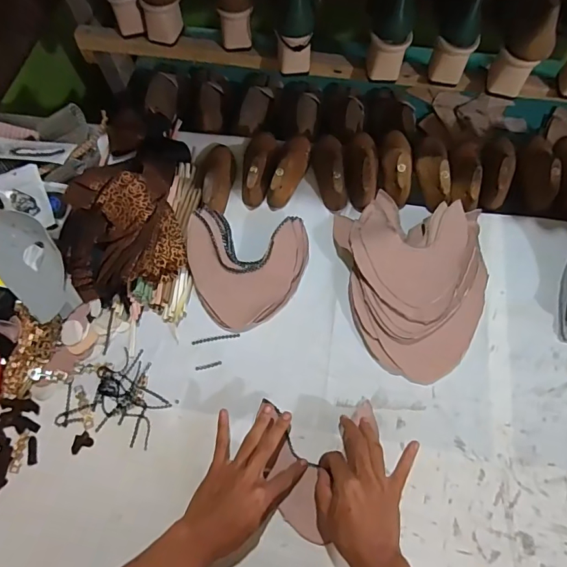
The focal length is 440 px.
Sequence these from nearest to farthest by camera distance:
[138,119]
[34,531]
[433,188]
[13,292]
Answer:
[34,531], [13,292], [433,188], [138,119]

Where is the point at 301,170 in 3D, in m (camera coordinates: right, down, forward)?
(0.029, -0.185, 0.713)

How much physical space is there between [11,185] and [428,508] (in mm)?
751

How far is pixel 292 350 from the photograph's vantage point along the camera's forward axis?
634mm

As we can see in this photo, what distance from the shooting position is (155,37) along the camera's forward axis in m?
0.664

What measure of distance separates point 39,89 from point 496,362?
1.014 metres

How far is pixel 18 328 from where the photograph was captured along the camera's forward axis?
2.005 ft

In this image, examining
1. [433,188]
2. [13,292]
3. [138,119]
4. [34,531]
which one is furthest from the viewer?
[138,119]

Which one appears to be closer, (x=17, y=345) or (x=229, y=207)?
(x=17, y=345)

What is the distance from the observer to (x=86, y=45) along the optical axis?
0.690 metres

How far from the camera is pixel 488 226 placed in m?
0.694

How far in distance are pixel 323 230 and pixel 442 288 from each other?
0.199 metres

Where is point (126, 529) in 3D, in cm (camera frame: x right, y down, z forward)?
(-20.0, 31.2, 55.0)

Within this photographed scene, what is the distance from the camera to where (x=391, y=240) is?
2.051ft

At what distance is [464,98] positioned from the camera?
944mm

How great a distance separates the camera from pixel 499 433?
23.49 inches

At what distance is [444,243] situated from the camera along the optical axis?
647mm

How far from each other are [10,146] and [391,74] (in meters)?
0.607

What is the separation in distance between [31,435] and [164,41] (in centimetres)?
61.6

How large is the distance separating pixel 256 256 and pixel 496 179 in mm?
382

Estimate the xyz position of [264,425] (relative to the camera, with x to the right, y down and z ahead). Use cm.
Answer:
(-2.5, 17.8, 55.1)

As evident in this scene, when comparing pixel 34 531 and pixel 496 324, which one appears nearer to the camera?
pixel 34 531

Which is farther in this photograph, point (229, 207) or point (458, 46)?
point (229, 207)
